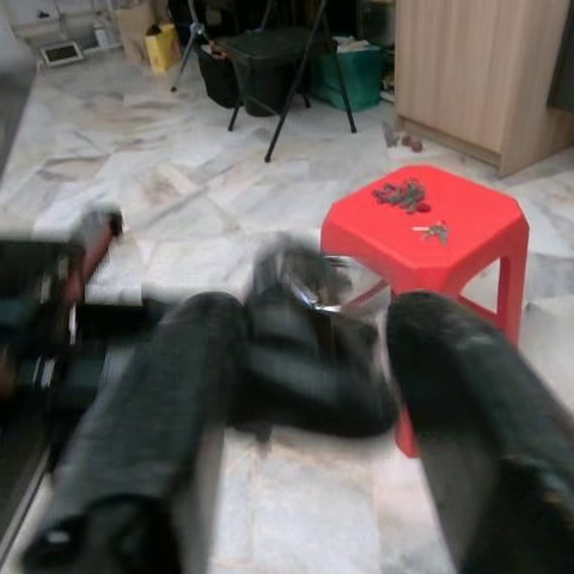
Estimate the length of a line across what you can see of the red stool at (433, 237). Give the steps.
True size: about 36.0 cm
Endpoints: (343, 199), (524, 275)
Size in the image = sqrt((524 - 343)^2 + (275 - 199)^2) = 196 px
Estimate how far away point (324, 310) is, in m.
0.117
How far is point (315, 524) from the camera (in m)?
0.868
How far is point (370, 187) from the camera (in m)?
0.890
